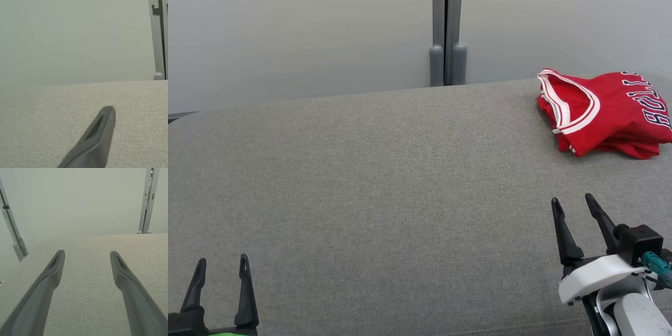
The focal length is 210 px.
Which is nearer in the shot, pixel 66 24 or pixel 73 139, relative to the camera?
pixel 73 139

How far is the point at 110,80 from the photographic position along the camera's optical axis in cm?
93.1

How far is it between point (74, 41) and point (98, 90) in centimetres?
46.7

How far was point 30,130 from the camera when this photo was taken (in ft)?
1.32

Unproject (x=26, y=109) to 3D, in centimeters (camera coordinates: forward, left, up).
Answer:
(48.2, 11.2, -5.5)

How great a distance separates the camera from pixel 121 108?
1.262ft

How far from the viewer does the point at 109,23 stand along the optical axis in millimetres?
830

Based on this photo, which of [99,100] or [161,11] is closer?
[99,100]

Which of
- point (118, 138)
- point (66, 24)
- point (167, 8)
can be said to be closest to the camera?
point (118, 138)

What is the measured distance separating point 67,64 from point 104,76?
0.559 feet

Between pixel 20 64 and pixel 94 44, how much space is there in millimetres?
366

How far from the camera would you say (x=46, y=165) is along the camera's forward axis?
309 mm

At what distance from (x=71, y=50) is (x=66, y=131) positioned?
2.012 ft

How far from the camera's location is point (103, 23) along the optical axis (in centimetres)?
84.0

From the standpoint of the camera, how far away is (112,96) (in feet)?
1.45

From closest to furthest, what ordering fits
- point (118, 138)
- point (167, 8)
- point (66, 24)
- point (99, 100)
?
point (118, 138) → point (99, 100) → point (167, 8) → point (66, 24)

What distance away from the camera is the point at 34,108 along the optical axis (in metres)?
0.48

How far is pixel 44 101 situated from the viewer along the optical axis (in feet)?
1.64

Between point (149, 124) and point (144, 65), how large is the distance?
0.56 metres

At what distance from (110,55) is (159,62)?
20.4 cm

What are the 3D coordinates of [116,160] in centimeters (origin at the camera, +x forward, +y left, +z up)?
(27.5, -4.1, -10.2)

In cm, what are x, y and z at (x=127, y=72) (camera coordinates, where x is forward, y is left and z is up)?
(88.6, -18.3, 5.0)

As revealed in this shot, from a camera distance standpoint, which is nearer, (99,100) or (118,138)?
(118,138)
